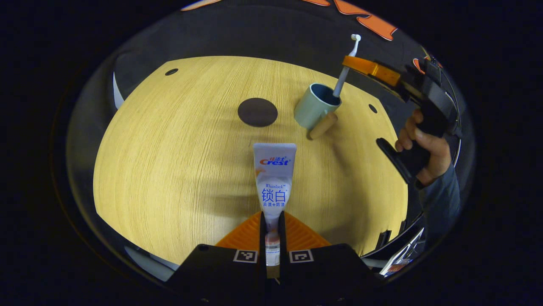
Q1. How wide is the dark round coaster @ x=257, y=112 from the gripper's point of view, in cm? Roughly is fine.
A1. 11 centimeters

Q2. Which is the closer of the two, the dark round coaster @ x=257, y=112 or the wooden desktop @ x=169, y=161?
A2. the wooden desktop

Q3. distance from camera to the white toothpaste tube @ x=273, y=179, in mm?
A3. 132 millimeters

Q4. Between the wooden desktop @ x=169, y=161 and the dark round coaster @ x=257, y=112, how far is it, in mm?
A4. 277 millimeters

